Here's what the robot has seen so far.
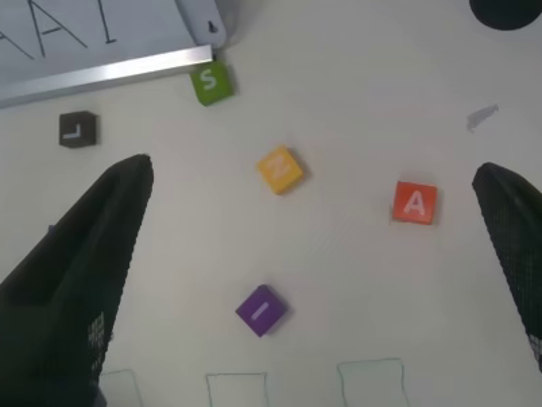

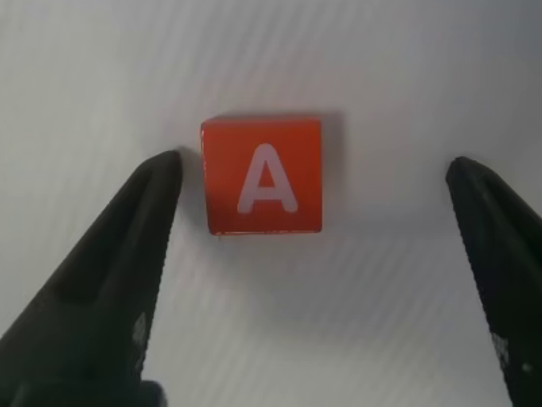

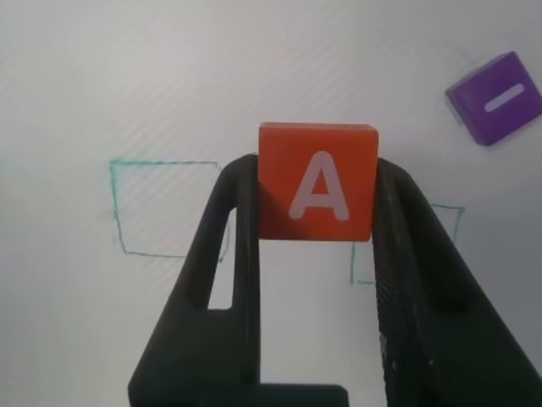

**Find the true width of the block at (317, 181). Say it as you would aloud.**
One inch

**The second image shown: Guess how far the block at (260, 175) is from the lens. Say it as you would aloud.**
Four inches

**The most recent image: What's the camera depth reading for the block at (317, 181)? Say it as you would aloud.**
Four inches

